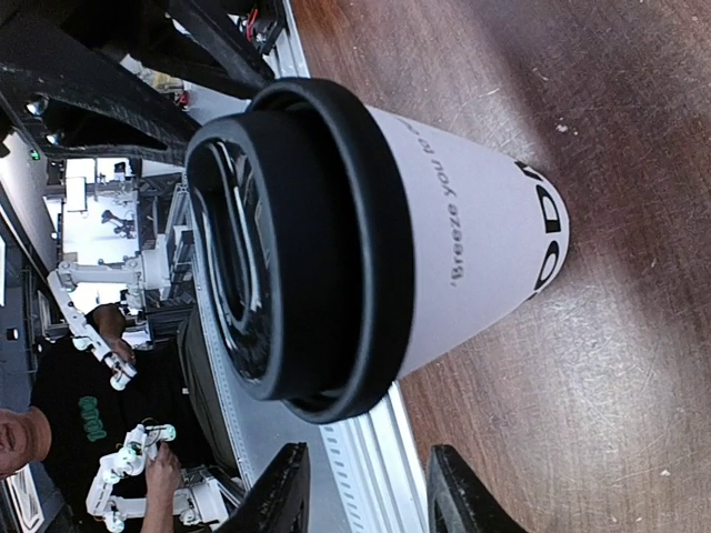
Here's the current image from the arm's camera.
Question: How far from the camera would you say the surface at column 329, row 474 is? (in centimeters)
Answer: about 32.4 cm

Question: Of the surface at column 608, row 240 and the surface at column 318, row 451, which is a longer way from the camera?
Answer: the surface at column 318, row 451

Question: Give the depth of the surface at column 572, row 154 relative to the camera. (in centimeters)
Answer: about 13.2 cm

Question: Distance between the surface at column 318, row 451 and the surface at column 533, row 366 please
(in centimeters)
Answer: about 25.7 cm

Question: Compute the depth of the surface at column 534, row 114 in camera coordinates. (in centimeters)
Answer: about 14.3 cm

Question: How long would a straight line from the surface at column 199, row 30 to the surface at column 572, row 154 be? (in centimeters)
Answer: about 14.6 cm

